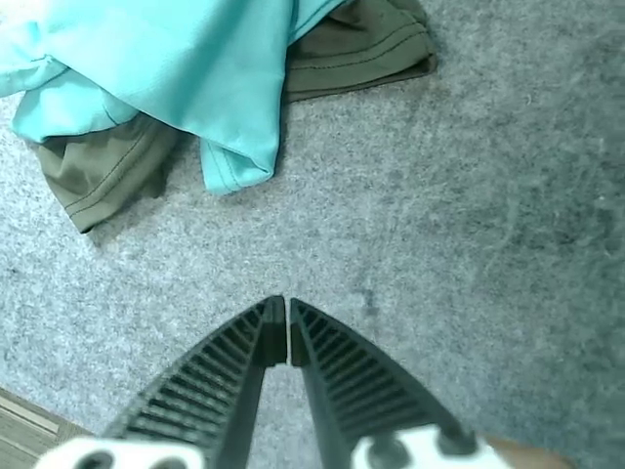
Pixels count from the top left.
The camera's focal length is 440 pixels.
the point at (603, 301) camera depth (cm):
21.1
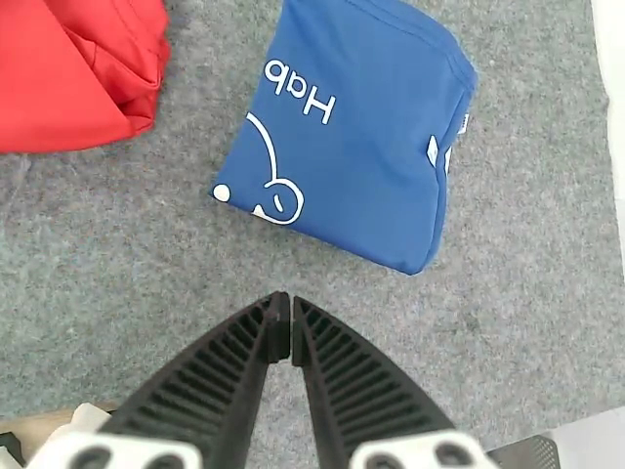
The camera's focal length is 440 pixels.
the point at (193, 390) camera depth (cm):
8.9
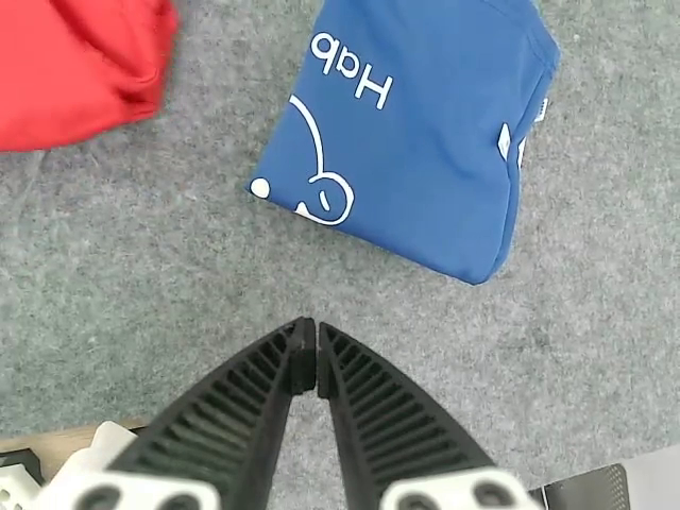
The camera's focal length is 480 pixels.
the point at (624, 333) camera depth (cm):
36.9
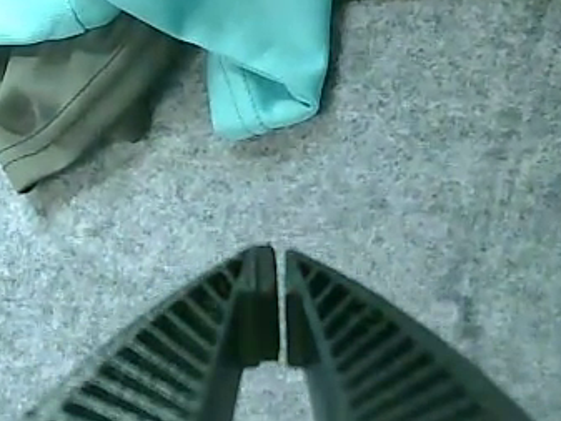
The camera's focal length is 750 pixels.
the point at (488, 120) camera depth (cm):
24.8
